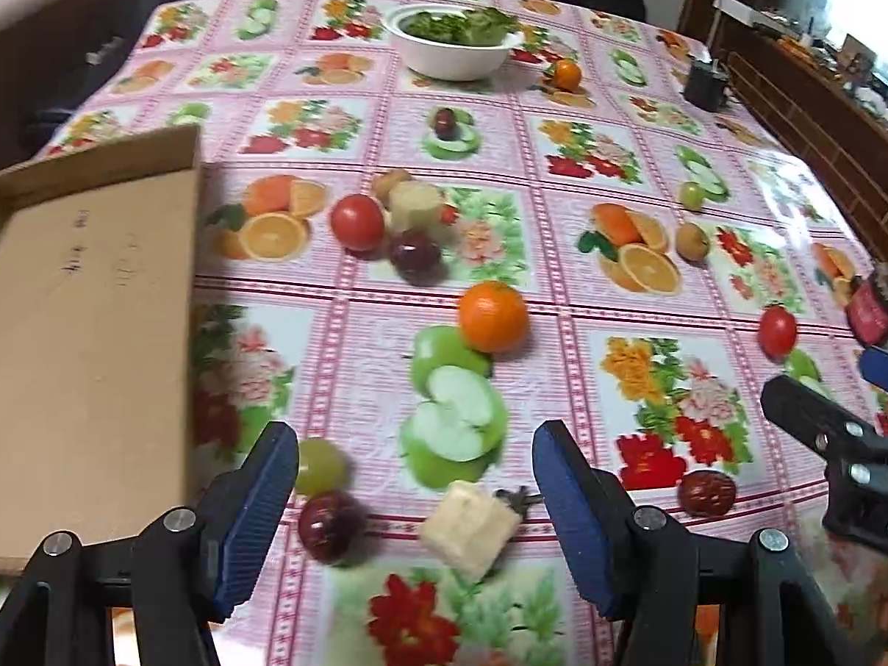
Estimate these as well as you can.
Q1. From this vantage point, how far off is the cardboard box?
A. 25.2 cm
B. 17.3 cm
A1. B. 17.3 cm

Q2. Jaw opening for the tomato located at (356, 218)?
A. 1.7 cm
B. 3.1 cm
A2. B. 3.1 cm

